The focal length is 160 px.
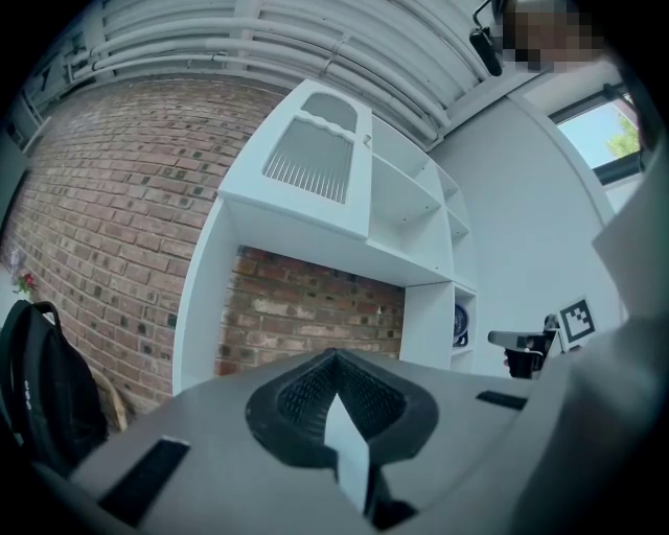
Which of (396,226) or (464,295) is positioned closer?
(464,295)

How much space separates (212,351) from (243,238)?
33.5cm

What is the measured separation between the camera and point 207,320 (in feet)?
0.955

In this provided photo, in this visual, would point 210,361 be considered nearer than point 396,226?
Yes

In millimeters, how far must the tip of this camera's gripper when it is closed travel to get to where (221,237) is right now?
319

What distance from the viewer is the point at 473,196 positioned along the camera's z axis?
34.30 inches

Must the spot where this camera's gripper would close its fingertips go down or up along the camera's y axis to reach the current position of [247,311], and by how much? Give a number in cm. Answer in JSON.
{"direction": "down", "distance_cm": 9.6}

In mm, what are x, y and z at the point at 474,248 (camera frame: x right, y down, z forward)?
(727, -110, 666)

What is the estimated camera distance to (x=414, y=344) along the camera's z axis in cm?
58.5

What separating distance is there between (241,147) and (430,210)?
93.5 cm

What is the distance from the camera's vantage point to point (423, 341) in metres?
0.551

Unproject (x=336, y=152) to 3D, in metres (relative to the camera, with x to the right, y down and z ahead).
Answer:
(0.004, -0.312, 0.365)

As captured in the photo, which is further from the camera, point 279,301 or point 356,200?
point 279,301

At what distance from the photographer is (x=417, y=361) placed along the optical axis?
545 mm

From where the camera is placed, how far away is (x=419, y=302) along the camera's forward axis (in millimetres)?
620

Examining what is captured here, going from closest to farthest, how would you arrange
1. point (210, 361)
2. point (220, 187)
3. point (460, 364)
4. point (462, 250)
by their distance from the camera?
point (220, 187), point (210, 361), point (460, 364), point (462, 250)

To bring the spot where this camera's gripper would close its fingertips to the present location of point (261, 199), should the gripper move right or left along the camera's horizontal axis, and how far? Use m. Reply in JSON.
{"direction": "left", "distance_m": 0.140}

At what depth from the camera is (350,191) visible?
1.132 ft

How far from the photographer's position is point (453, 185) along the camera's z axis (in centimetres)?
78.3

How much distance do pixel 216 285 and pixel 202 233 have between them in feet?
0.501

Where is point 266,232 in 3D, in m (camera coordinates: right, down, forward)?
(-0.167, -0.089, 0.362)

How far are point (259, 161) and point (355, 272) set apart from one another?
46.4 centimetres

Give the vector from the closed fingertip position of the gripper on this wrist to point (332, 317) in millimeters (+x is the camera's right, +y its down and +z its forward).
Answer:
(-15, 144, 523)

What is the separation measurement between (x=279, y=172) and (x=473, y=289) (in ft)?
2.854

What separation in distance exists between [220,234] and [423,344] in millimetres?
741

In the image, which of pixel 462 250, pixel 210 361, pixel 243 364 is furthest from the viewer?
pixel 462 250

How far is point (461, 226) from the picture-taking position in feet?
2.235
